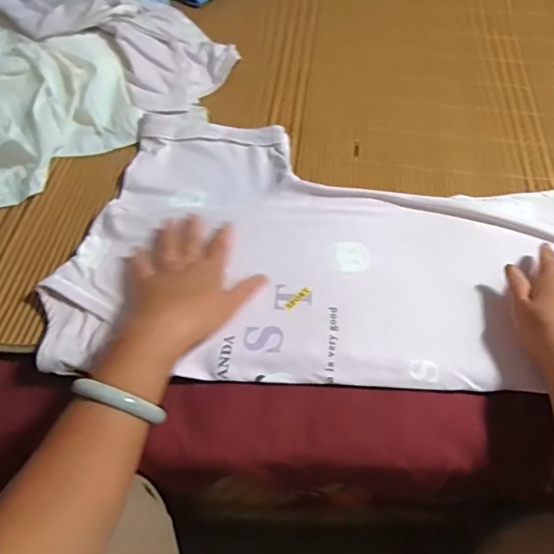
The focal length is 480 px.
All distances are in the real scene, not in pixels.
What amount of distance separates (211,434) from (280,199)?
28.2 cm

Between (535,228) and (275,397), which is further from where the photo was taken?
(535,228)

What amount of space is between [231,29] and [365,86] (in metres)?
0.24

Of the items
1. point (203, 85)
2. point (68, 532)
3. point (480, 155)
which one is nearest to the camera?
point (68, 532)

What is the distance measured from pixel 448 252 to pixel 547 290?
12.5 cm

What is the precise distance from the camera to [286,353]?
47.9cm

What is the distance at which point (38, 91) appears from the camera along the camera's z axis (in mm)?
650

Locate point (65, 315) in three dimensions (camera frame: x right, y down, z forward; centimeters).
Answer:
(-20.3, 3.9, 51.6)

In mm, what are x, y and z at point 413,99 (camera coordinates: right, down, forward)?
(211, -270, 706)

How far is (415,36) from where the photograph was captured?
2.609ft

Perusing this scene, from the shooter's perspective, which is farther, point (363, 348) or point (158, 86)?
point (158, 86)

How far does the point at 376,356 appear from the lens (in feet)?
1.54

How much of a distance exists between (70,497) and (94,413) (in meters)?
0.06

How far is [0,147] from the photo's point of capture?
60.5 centimetres

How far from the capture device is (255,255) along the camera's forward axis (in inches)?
21.37

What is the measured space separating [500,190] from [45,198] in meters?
0.56

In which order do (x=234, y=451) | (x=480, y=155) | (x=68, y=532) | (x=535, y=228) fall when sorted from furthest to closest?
(x=480, y=155) → (x=535, y=228) → (x=234, y=451) → (x=68, y=532)

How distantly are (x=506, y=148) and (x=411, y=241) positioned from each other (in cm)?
24.0

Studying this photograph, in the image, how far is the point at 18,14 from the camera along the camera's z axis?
66.1 cm

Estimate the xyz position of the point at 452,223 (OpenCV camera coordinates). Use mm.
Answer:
(216, -66, 559)

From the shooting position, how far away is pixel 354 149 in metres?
0.65

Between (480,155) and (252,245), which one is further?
(480,155)

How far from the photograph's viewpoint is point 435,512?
527mm
